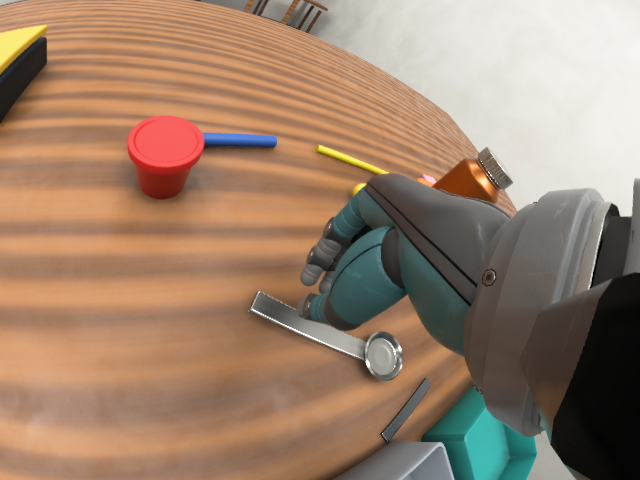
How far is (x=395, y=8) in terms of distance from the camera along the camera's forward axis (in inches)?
75.61

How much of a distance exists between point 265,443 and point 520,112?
6.717ft

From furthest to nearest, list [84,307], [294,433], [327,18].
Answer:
[327,18]
[294,433]
[84,307]

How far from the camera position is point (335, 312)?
0.114m

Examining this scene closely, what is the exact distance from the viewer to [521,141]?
4.186 ft

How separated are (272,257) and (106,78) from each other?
362mm

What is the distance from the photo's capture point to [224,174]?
0.262m

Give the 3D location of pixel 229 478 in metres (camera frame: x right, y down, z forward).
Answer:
(-0.065, 0.172, 0.122)

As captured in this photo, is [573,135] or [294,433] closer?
[294,433]

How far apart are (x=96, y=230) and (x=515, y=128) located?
6.670 feet

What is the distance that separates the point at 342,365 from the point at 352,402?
0.037 metres

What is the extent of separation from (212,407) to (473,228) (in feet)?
0.631

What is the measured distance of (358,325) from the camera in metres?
0.118

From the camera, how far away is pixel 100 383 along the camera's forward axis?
0.370 feet

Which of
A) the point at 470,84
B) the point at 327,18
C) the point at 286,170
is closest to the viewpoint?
the point at 286,170

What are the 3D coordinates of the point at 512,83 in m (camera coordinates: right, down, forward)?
(1.357, -1.103, 1.235)

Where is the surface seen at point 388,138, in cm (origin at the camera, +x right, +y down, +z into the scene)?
(16.0, -23.7, 56.0)

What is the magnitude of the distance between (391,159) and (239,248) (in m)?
0.391

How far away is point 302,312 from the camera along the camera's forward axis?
15.8cm

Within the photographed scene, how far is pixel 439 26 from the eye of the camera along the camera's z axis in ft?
5.222

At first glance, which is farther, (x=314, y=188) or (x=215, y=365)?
(x=314, y=188)

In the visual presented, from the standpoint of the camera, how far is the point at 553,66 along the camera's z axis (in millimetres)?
942

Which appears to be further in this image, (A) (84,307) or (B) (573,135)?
(B) (573,135)
